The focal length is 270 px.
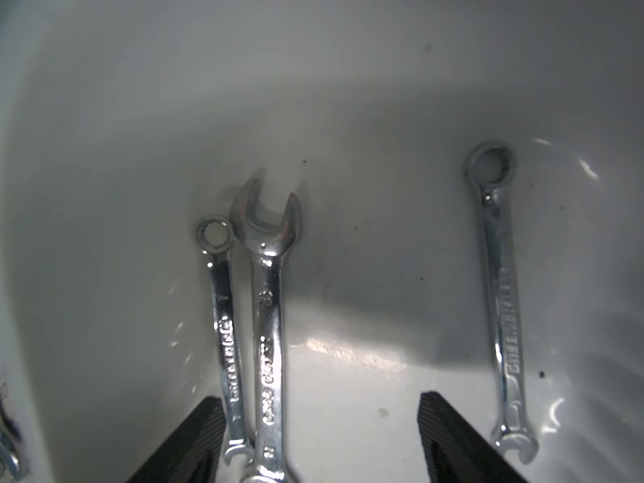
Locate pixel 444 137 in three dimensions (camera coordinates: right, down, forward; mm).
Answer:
(40, -32, 92)

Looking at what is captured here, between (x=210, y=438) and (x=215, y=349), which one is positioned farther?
(x=215, y=349)

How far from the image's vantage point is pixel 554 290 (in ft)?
0.329

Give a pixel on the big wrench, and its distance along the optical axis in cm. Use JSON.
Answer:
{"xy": [269, 318], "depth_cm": 11.2}

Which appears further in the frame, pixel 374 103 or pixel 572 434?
pixel 572 434

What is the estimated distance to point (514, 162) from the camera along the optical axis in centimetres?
9.2

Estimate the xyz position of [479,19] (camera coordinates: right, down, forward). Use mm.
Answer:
(46, -61, 84)

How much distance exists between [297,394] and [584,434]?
118mm

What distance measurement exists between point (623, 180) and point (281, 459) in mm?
166

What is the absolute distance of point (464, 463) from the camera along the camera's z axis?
67 mm

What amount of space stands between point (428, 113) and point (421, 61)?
1.4 centimetres

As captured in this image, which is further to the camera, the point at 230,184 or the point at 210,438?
the point at 230,184

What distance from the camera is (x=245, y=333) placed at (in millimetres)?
117

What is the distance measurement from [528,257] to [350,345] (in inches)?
2.82

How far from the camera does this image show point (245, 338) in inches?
4.64

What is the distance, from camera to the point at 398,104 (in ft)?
0.297

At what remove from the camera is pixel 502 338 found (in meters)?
0.106

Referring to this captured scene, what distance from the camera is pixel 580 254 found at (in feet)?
0.317
